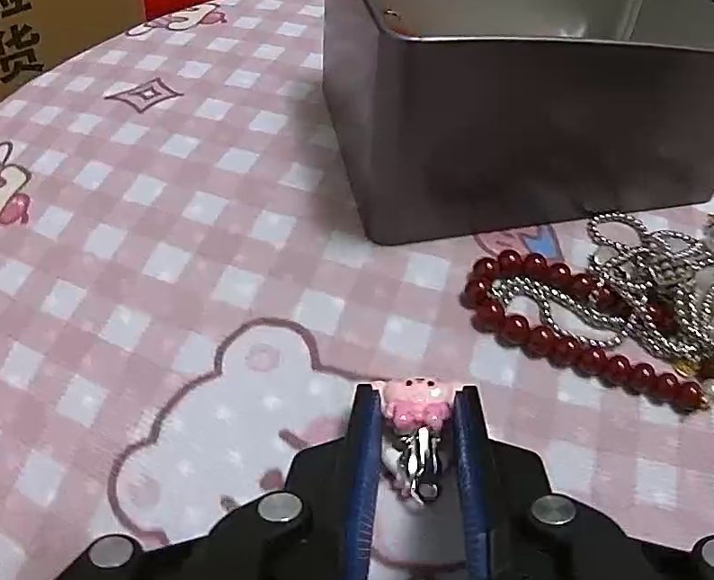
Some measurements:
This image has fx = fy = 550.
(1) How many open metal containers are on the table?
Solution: There is one open metal container.
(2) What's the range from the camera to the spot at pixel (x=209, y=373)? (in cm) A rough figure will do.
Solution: ~13 cm
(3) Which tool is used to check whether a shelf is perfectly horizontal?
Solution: A spirit level
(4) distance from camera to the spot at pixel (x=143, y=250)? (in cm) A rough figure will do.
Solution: ~16 cm
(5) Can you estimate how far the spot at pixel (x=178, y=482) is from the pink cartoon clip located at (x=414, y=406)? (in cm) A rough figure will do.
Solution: ~6 cm
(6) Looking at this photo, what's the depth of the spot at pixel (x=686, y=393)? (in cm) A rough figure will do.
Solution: ~13 cm
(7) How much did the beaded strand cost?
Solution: Can't tell from the photo.
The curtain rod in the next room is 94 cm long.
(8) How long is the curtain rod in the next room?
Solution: The curtain rod is 94 cm long.
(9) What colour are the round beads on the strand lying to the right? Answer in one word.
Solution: Red
